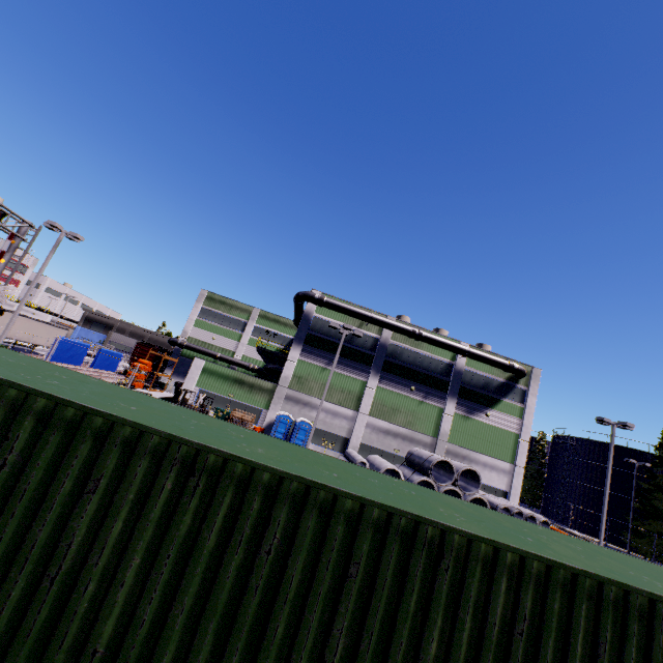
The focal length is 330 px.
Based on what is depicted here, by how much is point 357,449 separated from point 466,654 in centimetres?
2896

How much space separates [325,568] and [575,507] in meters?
58.4

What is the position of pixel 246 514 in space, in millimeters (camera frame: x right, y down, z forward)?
(-709, 1517, 2750)

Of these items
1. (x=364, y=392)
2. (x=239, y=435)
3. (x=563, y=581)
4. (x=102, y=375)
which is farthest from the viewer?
(x=102, y=375)

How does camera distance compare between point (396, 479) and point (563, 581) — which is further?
point (396, 479)

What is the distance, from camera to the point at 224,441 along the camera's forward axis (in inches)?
129

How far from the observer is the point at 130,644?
2.48 metres

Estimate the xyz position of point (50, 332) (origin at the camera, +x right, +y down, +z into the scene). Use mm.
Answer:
(-33991, 63, 40062)

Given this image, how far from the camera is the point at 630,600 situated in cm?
292

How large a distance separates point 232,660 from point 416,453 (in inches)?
1114

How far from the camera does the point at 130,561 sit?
8.52 ft

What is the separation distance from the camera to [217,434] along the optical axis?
11.6ft

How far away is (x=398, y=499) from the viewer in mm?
3311

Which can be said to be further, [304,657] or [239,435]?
[239,435]

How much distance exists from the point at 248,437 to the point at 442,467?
26694 mm

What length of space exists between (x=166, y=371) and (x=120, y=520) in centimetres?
4748

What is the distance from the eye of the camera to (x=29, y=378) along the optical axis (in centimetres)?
316

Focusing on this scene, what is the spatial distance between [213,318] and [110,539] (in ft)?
157

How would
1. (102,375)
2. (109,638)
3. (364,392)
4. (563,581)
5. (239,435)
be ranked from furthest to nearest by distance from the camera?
(102,375) → (364,392) → (239,435) → (563,581) → (109,638)

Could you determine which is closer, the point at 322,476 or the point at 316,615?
the point at 316,615

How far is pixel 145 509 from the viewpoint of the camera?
2682 millimetres

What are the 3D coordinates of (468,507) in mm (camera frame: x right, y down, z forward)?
(1862, 2382, 4496)

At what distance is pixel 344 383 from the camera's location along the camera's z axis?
3180cm
